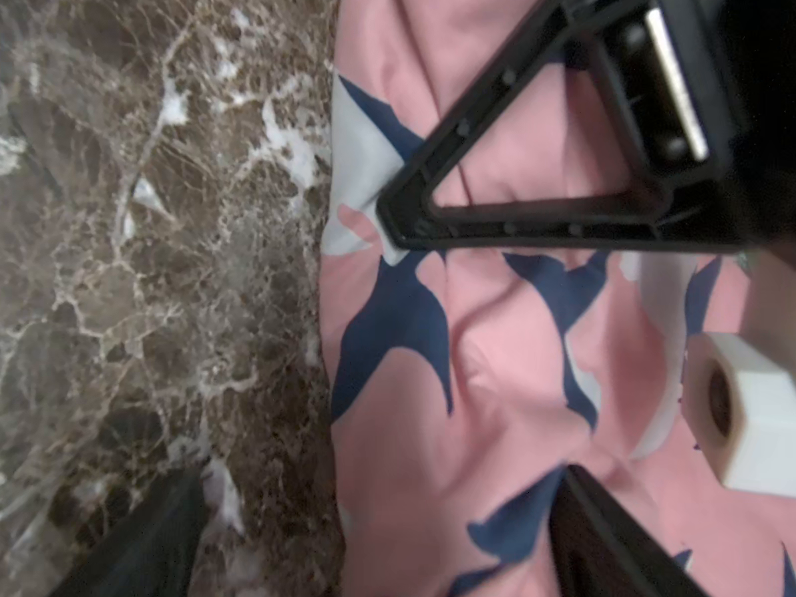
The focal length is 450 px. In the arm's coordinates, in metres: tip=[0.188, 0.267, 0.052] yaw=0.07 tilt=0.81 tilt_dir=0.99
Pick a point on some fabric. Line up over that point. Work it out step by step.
Fabric: pixel (506, 362)
Going straight down, the gripper lands at: (297, 446)
Gap right in the image ≈ 0.034 m
Gap up in the image ≈ 0.025 m
Image right, in the arm's axes = (cos(yaw), sin(yaw)) = (cos(0.07), sin(0.07)) = (0.998, 0.070)
Image up, in the arm's axes = (-sin(yaw), cos(yaw)) = (-0.070, 0.998)
Move = gap right · image right + gap up · image up = 0.034 · (0.998, 0.070) + 0.025 · (-0.070, 0.998) = (0.032, 0.027) m
New position = tip + move = (0.188, 0.267) + (0.032, 0.027) = (0.220, 0.294) m
Length of the move = √(0.032² + 0.027²) = 0.042 m
Lined up before the move (within 0.02 m)? 0.042 ≥ 0.02, so no
